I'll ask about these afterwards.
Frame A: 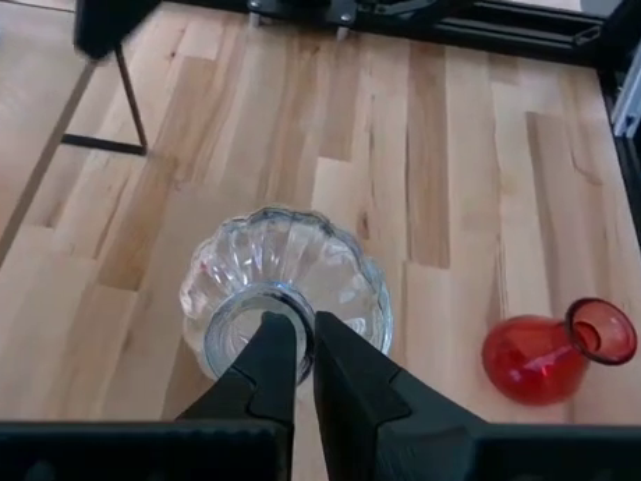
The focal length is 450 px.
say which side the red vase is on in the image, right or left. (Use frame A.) right
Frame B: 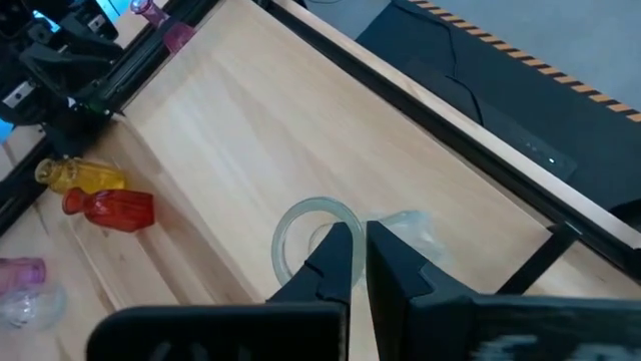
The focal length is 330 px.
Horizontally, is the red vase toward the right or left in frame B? left
